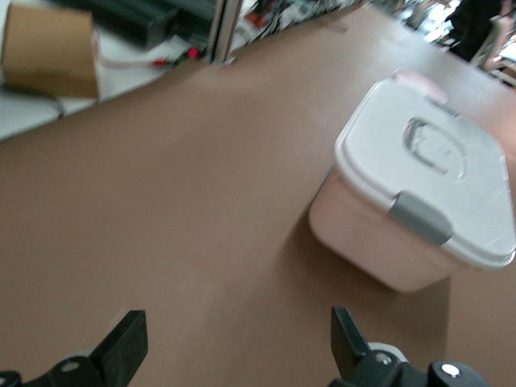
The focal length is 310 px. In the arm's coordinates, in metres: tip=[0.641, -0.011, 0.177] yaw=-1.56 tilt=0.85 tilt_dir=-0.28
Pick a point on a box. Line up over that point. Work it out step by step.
Box: pixel (420, 218)
Going straight down, the gripper lands at: (192, 383)
Error right in the image ≈ 0.192 m
Error up in the image ≈ 0.130 m
Image right, in the arm's axes = (cos(yaw), sin(yaw)) = (cos(-1.56), sin(-1.56)) = (0.011, -1.000)
Image up, in the arm's axes = (-sin(yaw), cos(yaw)) = (1.000, 0.011)
Move = error right × image right + error up × image up = 0.192 × (0.011, -1.000) + 0.130 × (1.000, 0.011) = (0.132, -0.191) m
Target = tip + move = (0.641, -0.011) + (0.132, -0.191) = (0.773, -0.202) m
Distance to move = √(0.132² + (-0.191)²) = 0.232 m
Lined up to begin with (within 0.02 m)? 0.232 ≥ 0.02, so no
